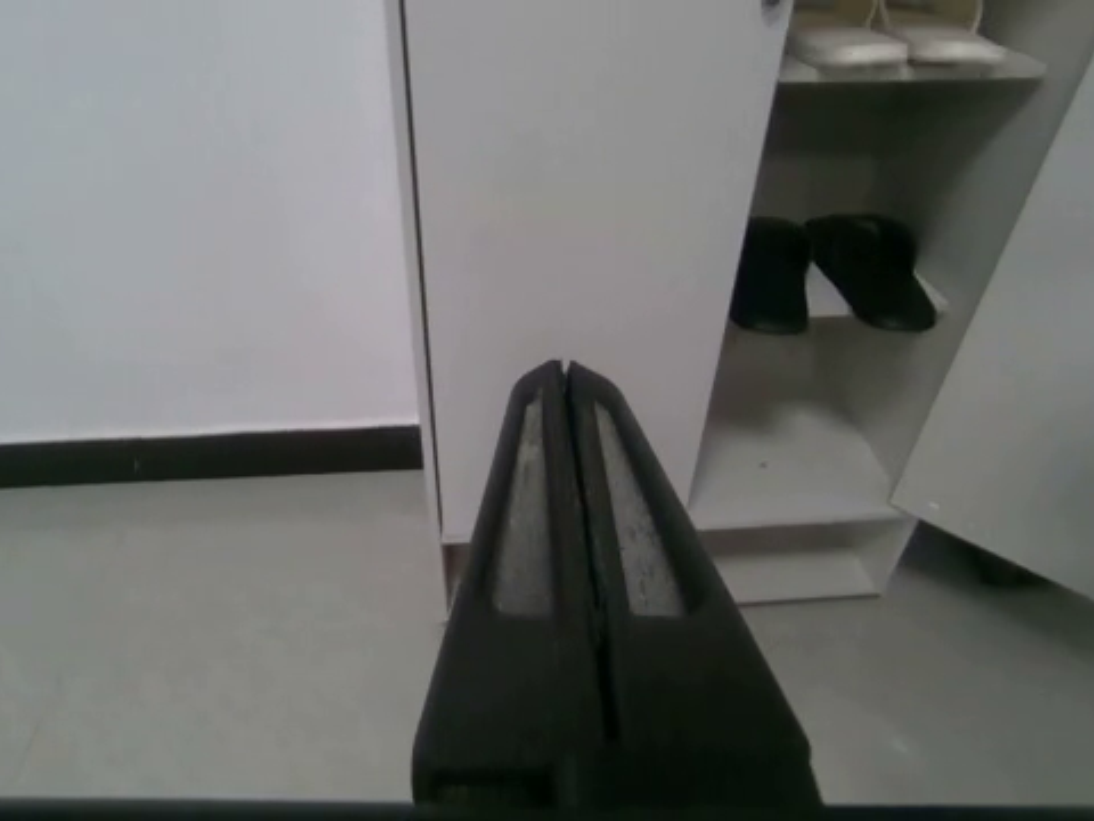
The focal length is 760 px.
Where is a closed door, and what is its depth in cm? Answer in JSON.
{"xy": [573, 206], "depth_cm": 54.7}
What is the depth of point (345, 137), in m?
0.78
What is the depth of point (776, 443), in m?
0.89
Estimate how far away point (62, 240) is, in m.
0.83
